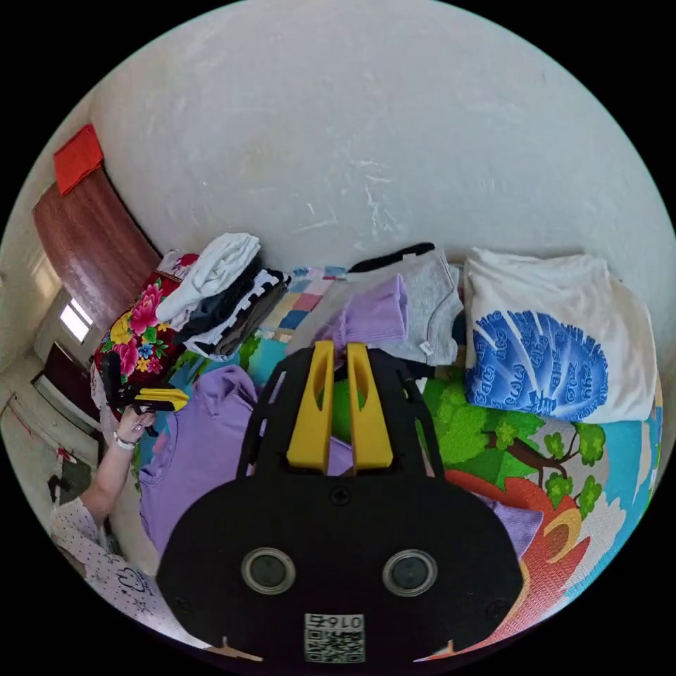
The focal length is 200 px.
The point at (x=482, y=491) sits seventeen centimetres from the camera.
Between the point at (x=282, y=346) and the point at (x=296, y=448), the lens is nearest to the point at (x=296, y=448).
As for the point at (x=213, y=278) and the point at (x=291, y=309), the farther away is the point at (x=291, y=309).
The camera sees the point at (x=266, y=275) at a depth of sixty-five centimetres.
